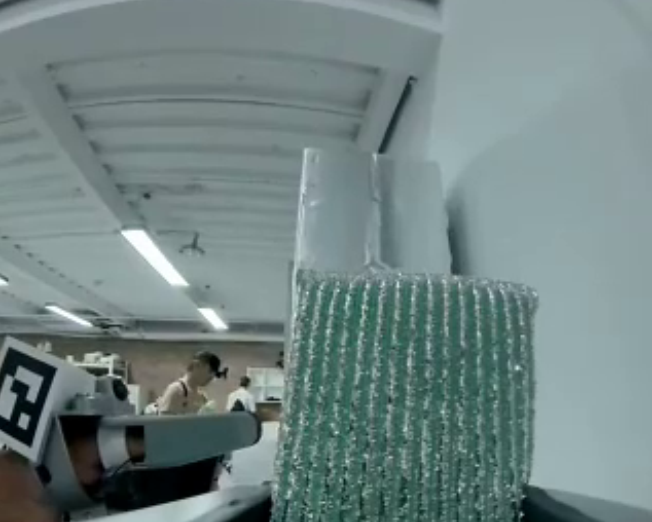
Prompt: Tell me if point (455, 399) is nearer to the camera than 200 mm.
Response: yep

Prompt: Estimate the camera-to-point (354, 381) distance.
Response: Point (354, 381) lies at roughly 98 mm from the camera.

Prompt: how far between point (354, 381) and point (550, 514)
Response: Point (354, 381) and point (550, 514) sit about 76 mm from each other.

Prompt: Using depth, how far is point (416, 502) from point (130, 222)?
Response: The direct distance between point (416, 502) and point (130, 222) works out to 3121 mm.

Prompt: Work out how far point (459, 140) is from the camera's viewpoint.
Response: Point (459, 140) appears at a camera distance of 877 mm.

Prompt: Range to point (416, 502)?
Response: Looking through the camera, point (416, 502) is about 76 mm away.

